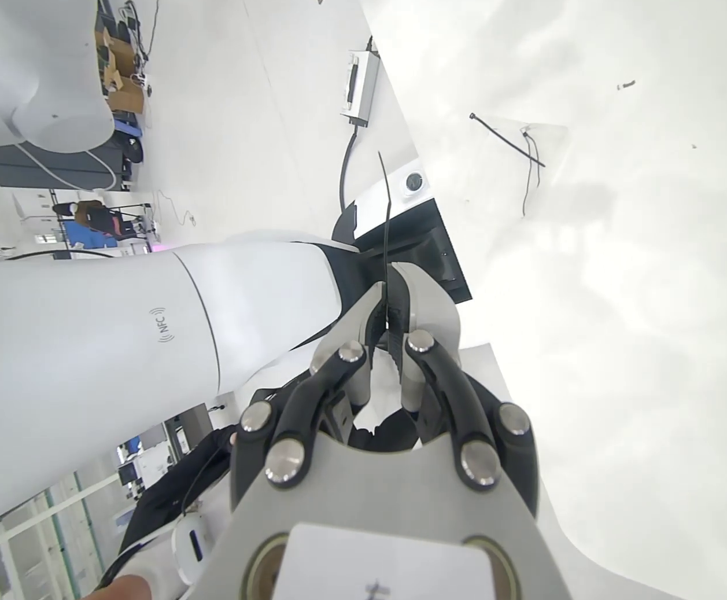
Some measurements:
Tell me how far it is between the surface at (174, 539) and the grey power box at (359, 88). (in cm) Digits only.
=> 157
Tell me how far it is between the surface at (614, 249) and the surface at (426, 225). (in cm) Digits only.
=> 59
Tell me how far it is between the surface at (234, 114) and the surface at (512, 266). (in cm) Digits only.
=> 251
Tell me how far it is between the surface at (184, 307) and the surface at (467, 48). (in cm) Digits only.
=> 44
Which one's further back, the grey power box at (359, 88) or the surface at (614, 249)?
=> grey power box at (359, 88)
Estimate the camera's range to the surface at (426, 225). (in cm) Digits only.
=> 79
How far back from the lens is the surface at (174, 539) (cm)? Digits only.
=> 68
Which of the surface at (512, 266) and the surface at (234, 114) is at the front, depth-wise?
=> surface at (512, 266)
